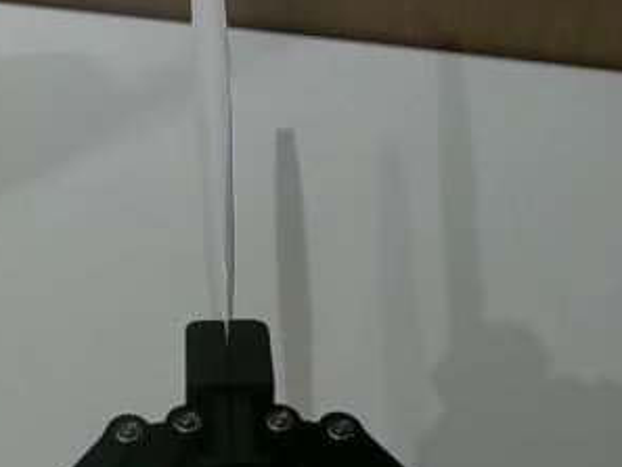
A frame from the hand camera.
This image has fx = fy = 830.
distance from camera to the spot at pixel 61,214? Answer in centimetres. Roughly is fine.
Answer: 31 cm.
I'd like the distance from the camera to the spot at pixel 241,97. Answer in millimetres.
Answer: 366 mm.
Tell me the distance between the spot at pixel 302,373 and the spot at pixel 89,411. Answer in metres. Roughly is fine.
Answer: 0.07 m.
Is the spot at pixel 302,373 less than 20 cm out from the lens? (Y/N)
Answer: N.
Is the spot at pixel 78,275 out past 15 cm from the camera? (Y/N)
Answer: Y.
